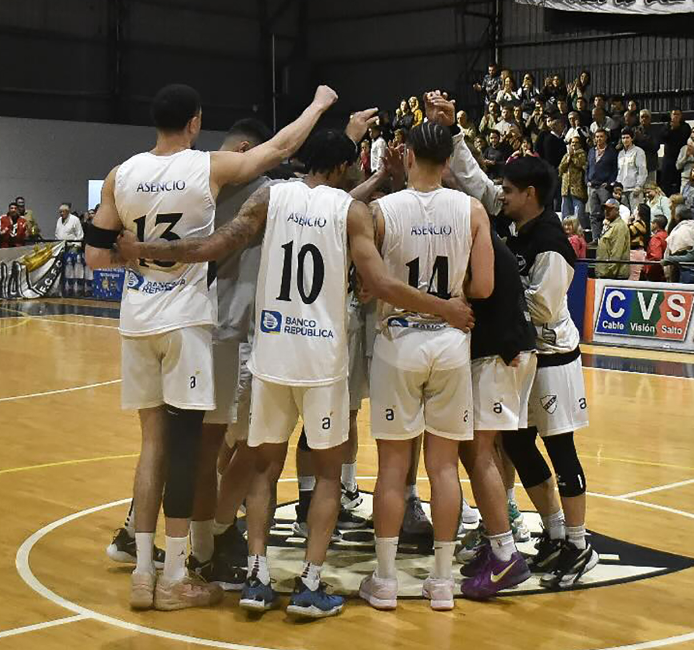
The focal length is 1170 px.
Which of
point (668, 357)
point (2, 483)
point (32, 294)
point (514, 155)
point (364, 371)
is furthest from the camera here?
point (32, 294)

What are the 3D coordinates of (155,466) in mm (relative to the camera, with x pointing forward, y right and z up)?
(5570, -915, -673)

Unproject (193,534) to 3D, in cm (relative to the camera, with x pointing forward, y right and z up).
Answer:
(592, -78, -106)

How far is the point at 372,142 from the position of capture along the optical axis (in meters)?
23.6

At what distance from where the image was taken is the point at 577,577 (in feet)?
19.5

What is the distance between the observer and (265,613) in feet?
17.7

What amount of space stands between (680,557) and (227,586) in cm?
248

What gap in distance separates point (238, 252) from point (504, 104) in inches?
683

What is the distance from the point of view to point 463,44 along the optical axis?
94.9 ft

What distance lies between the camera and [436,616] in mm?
5367

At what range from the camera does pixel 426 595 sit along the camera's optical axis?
5.61m

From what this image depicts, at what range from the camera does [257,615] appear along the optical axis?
5.33 metres

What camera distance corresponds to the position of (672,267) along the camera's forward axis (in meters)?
16.0

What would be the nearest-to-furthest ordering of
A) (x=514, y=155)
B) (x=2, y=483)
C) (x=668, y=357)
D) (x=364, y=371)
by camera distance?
(x=364, y=371) → (x=2, y=483) → (x=668, y=357) → (x=514, y=155)

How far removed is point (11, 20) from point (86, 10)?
2.09m

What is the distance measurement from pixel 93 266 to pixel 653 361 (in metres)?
10.3

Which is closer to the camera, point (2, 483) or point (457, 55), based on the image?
point (2, 483)

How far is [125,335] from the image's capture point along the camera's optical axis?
5543mm

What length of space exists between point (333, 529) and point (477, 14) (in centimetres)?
2477

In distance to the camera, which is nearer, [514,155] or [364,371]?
[364,371]

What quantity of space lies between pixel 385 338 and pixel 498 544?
1156mm

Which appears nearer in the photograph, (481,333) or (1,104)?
(481,333)

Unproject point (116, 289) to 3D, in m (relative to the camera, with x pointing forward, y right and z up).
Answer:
(23.33, -4.60, 0.71)
